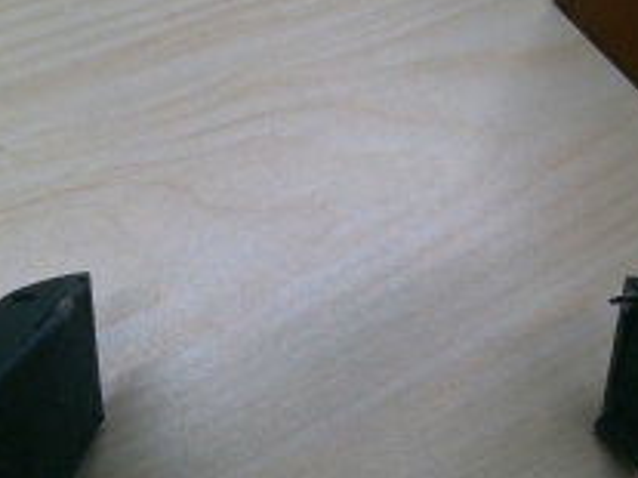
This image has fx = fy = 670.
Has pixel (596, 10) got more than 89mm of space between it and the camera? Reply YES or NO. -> YES
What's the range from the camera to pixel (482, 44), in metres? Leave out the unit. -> 0.144
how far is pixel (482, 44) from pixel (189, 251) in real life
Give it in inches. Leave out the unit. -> 3.0
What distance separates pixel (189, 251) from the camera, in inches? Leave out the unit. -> 4.5
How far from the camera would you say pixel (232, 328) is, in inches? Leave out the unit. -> 4.2
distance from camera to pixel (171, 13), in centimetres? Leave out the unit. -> 14.8
